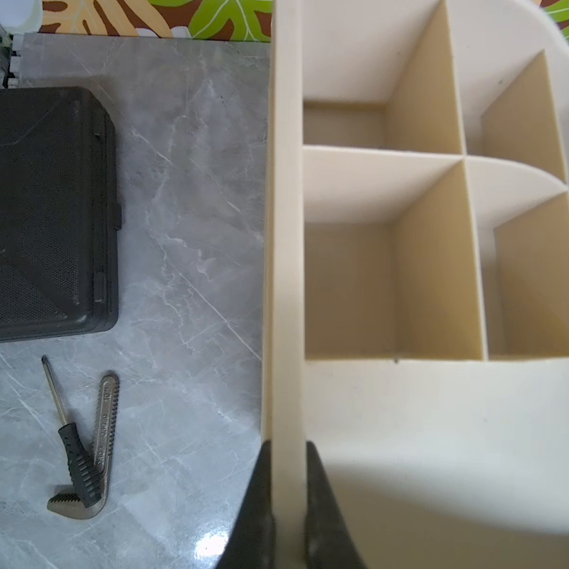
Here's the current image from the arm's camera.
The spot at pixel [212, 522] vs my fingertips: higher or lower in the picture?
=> In the picture, the spot at pixel [212, 522] appears lower than the fingertips.
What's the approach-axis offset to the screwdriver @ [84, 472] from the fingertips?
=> Estimated 129 mm.
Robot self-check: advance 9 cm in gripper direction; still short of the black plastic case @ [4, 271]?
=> Yes.
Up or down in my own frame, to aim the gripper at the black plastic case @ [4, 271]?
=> It's down.
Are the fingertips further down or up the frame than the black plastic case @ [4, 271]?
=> In the frame, the fingertips appear further down.
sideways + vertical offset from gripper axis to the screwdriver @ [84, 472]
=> Move 188 mm left and 197 mm down.
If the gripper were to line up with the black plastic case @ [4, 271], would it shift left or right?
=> Left, as far as I can tell.
